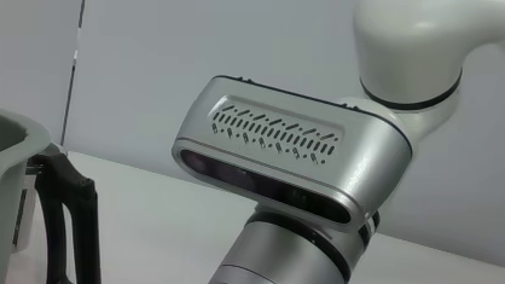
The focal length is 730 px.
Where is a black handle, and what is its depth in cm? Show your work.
Position in the image: (59, 185)
Opposite edges: (46, 228), (97, 222)
Span in pixels = √((97 − 46)² + (228 − 222)²) = 51 px
Real span ≈ 3.9 cm
Depth = focal length × real span ÷ span in pixels = 730 × 3.9 ÷ 51 = 55.8 cm
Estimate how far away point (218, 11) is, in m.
0.90
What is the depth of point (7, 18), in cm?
77.7
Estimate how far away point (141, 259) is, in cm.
67.6
